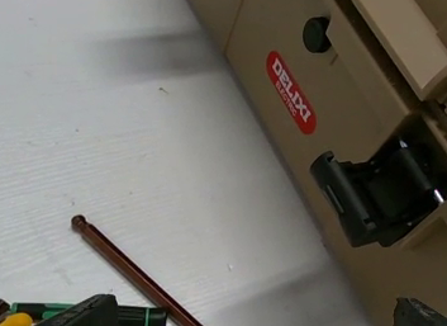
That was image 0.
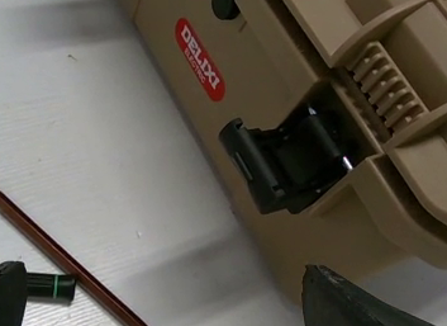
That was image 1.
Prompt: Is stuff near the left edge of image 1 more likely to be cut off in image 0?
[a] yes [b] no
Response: b

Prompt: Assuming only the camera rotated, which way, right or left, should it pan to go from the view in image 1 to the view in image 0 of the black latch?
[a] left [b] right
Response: a

